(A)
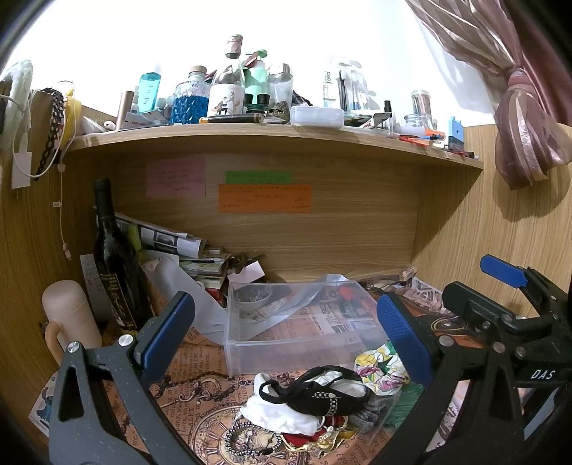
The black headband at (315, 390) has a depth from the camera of 18 cm.
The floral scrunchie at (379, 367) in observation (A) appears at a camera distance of 22 cm.
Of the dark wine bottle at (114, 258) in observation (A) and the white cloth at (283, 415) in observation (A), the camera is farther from the dark wine bottle.
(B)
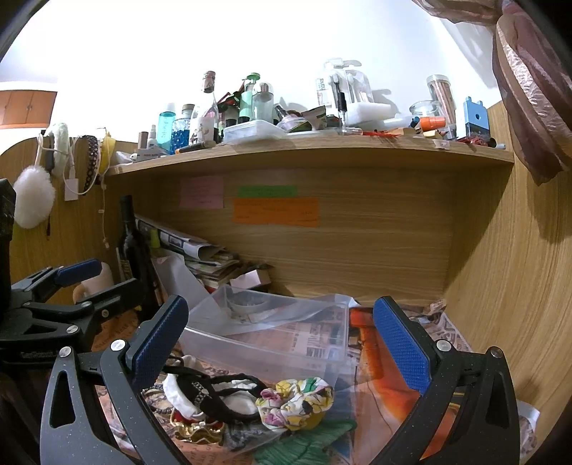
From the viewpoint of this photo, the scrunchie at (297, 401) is 18 cm away.
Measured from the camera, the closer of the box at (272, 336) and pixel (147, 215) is the box at (272, 336).
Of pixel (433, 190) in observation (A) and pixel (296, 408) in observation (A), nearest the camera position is pixel (296, 408) in observation (A).
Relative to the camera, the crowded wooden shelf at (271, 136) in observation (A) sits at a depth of 25 cm.
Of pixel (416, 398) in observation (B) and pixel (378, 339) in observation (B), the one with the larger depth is pixel (378, 339) in observation (B).
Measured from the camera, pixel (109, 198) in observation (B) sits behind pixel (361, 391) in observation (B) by 16 cm.
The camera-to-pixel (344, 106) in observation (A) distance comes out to 41 cm.
